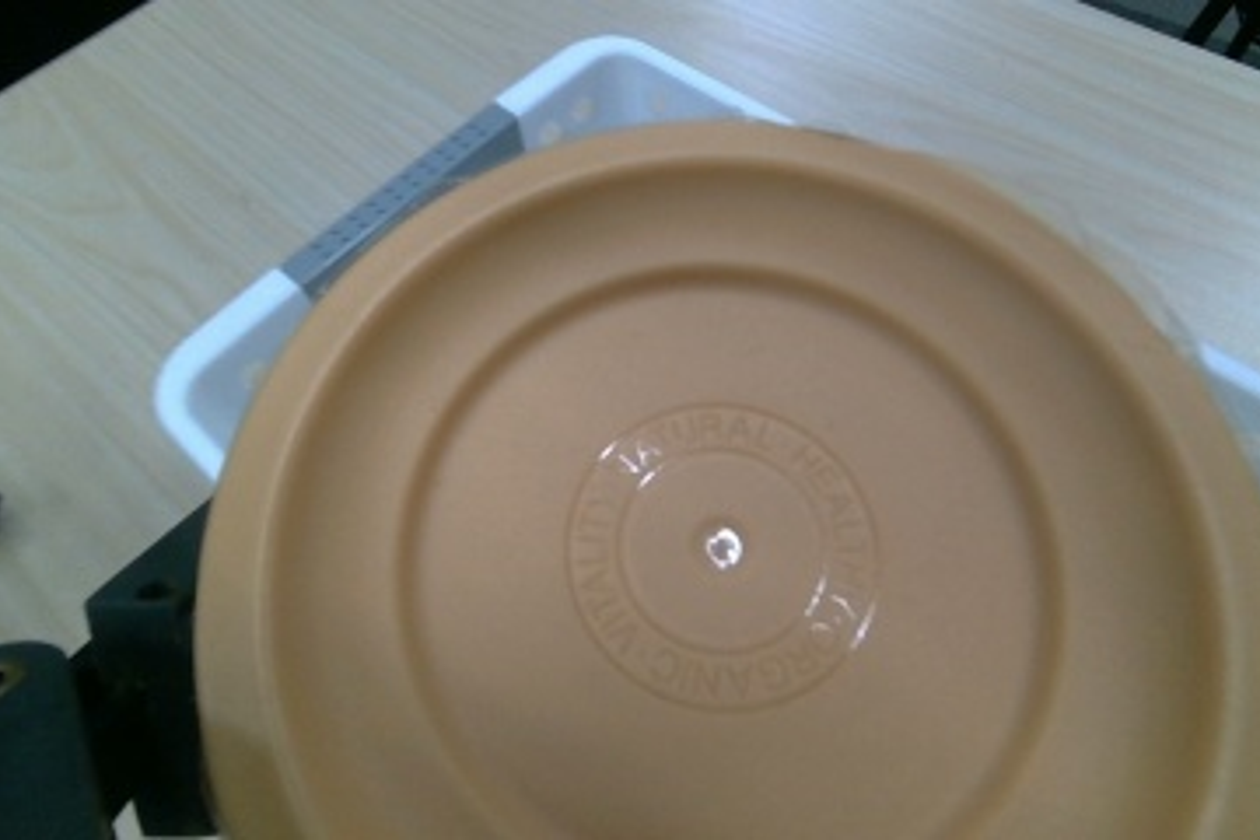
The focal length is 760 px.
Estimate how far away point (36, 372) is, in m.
0.285
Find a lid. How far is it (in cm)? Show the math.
Location: (740, 537)
Edge pixels: (225, 481), (1251, 481)
Span in the image = 1251 − 225 = 1026 px
True span ≈ 9.2 cm
Depth = focal length × true span / span in the image = 760 × 9.2 / 1026 = 6.8 cm
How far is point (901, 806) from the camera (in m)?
0.066
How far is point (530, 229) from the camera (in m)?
0.078
